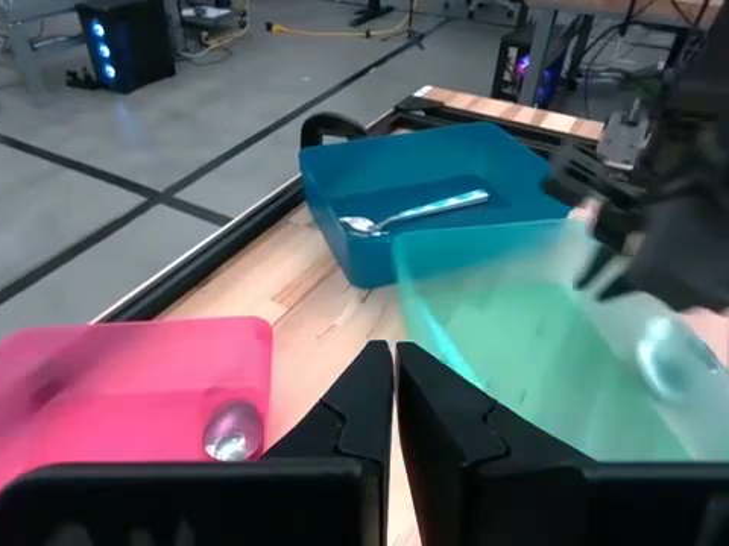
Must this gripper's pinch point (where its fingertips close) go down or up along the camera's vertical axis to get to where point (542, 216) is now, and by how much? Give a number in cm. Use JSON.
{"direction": "up", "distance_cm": 7.8}

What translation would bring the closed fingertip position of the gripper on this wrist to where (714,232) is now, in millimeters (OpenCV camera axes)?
(182, -42, 160)

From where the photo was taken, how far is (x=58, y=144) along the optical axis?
2475 mm

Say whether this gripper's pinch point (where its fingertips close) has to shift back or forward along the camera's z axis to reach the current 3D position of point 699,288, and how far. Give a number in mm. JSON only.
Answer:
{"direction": "forward", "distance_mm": 171}

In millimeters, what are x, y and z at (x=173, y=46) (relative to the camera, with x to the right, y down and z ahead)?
(-1305, -1551, 3308)

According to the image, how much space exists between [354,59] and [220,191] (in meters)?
1.894

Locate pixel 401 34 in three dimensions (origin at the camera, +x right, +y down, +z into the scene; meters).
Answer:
(0.293, -1.917, 3.960)

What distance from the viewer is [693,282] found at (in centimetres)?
28.0

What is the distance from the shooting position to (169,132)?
8.506ft

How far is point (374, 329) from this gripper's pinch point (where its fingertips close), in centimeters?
32.4

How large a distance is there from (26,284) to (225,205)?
0.786 meters

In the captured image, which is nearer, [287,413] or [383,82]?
[287,413]

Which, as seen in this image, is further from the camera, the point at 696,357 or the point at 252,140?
the point at 252,140

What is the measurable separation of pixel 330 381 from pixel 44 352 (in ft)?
0.680

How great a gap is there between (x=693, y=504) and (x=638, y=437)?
38.1 cm

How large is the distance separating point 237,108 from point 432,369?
3.027 meters

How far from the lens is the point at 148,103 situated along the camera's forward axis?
289.2 cm

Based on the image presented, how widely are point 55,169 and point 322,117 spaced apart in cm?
216.4

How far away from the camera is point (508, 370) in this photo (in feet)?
1.322

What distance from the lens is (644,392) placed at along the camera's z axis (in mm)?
391

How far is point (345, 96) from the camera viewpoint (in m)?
3.010

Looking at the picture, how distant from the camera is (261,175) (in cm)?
226.4

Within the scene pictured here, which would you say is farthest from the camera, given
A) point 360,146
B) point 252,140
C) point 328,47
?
point 328,47

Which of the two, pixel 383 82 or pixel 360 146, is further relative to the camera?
pixel 383 82

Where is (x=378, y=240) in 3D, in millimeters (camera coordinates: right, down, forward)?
(12, -30, 449)

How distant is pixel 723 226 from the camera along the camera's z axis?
0.876ft

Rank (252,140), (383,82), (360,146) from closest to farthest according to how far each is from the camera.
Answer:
(360,146), (252,140), (383,82)
